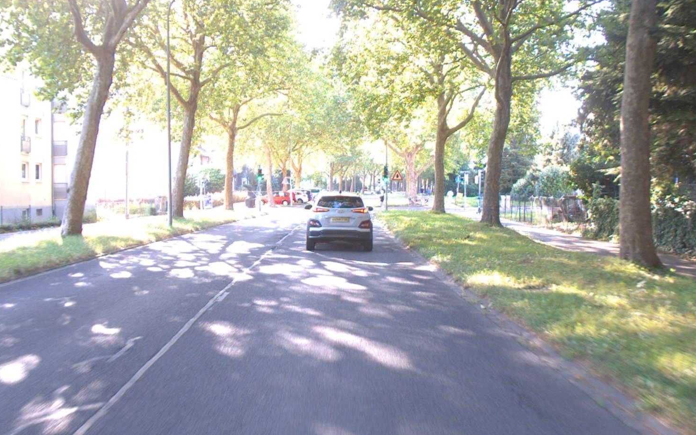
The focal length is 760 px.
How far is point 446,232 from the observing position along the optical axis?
1002 inches

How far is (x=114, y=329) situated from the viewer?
851cm

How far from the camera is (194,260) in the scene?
55.8 feet

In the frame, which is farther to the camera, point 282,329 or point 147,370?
point 282,329

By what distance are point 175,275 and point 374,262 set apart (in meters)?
4.99

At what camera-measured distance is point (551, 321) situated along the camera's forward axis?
8094mm

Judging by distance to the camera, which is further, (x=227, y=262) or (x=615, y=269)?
(x=227, y=262)

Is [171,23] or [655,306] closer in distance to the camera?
[655,306]

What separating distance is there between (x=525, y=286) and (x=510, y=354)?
15.1ft

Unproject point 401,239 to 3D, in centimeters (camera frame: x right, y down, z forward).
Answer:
(174, 69, 2480)

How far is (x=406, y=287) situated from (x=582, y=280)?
2866mm

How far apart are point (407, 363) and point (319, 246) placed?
14685 millimetres

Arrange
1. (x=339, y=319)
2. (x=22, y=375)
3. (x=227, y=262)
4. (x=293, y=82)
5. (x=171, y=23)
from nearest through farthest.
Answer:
(x=22, y=375)
(x=339, y=319)
(x=227, y=262)
(x=171, y=23)
(x=293, y=82)

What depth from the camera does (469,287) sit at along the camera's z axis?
489 inches

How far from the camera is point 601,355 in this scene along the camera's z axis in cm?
684

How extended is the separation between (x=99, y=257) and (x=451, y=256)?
797cm

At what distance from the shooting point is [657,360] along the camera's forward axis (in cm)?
639

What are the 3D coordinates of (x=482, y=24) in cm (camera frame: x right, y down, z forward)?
(506, -693, 2850)

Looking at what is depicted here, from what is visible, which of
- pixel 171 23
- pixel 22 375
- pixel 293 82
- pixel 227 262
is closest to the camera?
pixel 22 375

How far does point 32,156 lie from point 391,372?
45564mm

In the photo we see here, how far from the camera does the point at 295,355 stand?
23.6ft

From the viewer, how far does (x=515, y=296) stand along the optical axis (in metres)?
10.6

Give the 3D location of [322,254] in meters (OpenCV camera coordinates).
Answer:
(-0.65, 0.88, 19.10)
